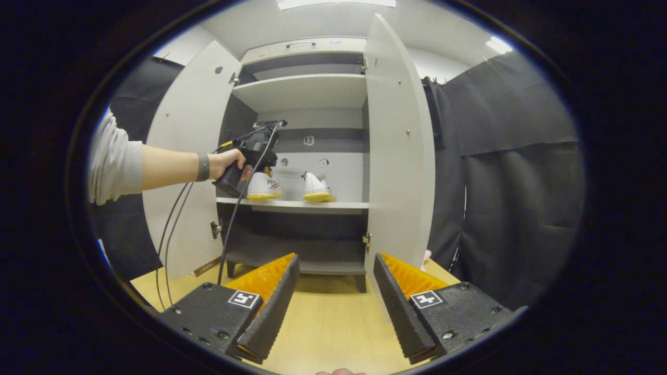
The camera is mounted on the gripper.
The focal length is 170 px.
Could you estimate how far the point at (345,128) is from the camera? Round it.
That's 0.67 metres.

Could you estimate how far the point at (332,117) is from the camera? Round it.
That's 0.67 metres.

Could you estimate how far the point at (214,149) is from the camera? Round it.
That's 0.41 metres.

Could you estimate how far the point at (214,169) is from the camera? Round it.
That's 0.26 metres.

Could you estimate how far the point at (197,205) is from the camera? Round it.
That's 0.34 metres.

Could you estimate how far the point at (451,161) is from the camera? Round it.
That's 0.87 metres.

